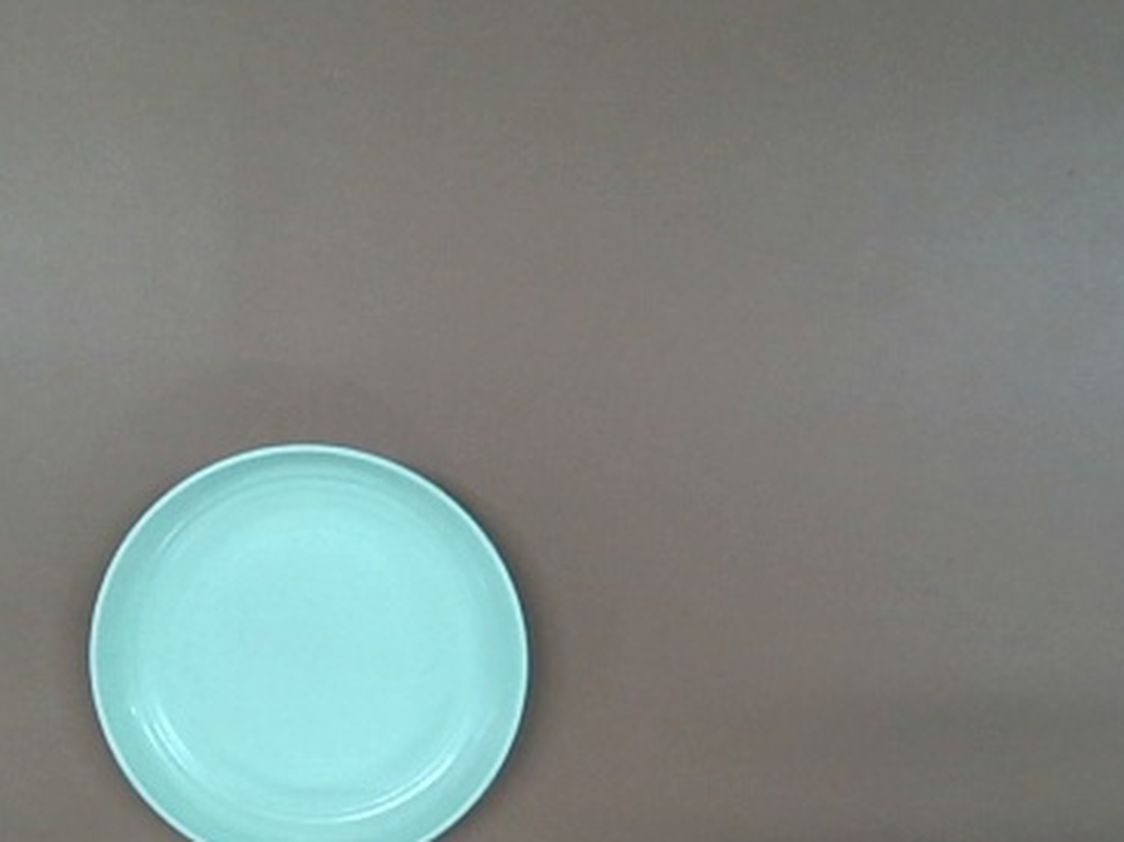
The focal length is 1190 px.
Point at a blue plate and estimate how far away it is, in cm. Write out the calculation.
Location: (307, 656)
Opposite edges: (93, 661), (525, 661)
Size in the image = 525 - 93 = 432 px
True size ~ 19.8 cm
Depth = focal length * true size / size in the image = 1190 * 19.8 / 432 = 54.5 cm
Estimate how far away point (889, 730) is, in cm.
55.9
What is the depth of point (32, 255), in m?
0.54
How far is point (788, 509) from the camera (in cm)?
54.6
